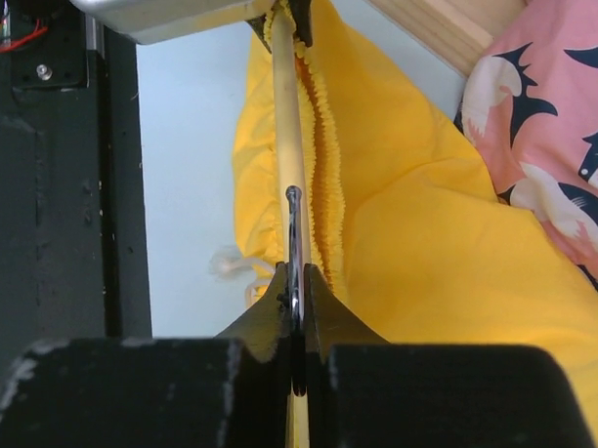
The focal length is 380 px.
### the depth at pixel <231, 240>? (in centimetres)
Roughly 38.2 centimetres from the viewpoint.

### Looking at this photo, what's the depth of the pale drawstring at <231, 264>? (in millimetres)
379 millimetres from the camera.

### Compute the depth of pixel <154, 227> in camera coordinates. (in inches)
15.0 inches.

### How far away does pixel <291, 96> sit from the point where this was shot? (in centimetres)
Somewhere near 17.1 centimetres.

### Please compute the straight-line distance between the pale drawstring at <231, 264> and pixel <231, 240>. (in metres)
Straight line: 0.023 metres.

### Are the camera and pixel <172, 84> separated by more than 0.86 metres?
No.

